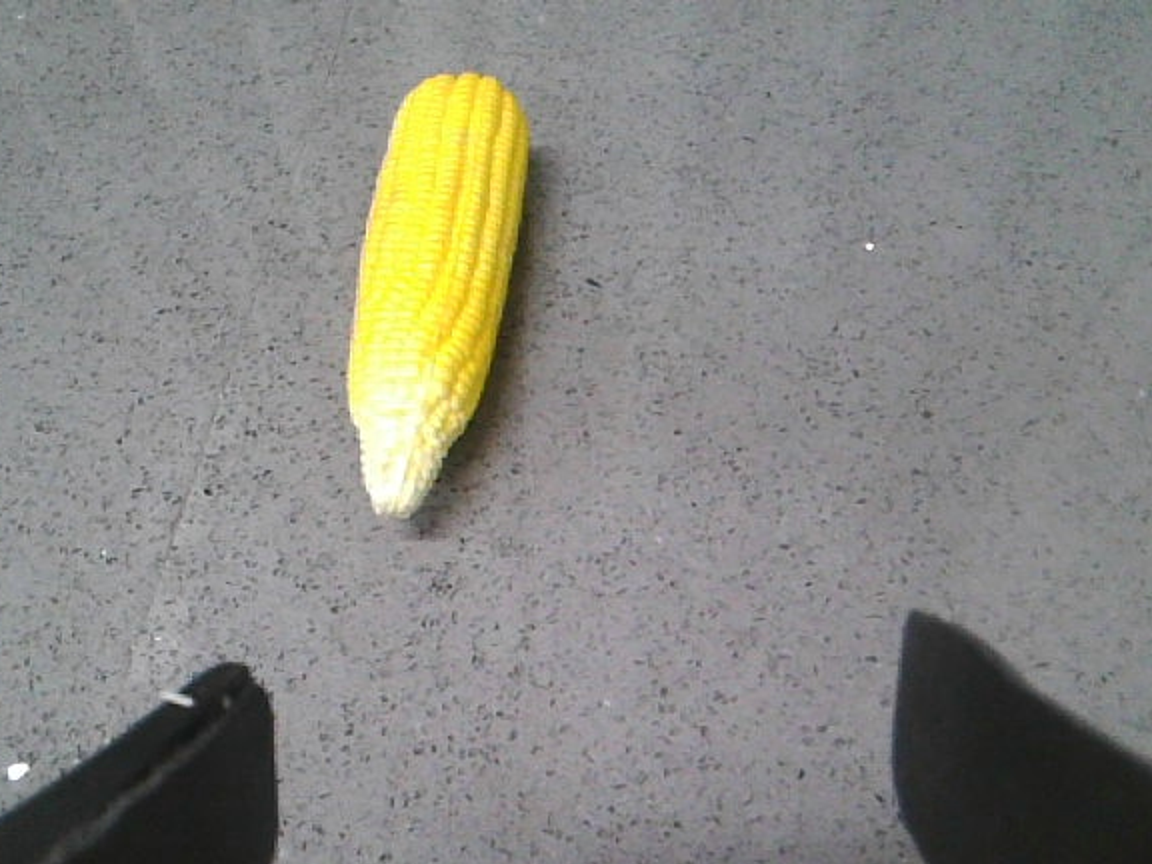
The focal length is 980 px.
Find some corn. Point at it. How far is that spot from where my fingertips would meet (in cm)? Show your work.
Where the fingertips would meet: at (596, 727), depth ≈ 11.7 cm
Corn: at (439, 249), depth ≈ 31.0 cm
Forward = object depth - fingertip depth = 31.0 - 11.7 = 19.3 cm
Right of the fingertips ≈ -4.5 cm
Down from the fingertips ≈ -9.7 cm
Total distance = √(forward² + right² + down²) = √(19.3² + (-4.5)² + (-9.7)²) = 22.1 cm
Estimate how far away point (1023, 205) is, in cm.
38.5
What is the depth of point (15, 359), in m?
0.342
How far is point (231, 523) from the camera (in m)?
0.304
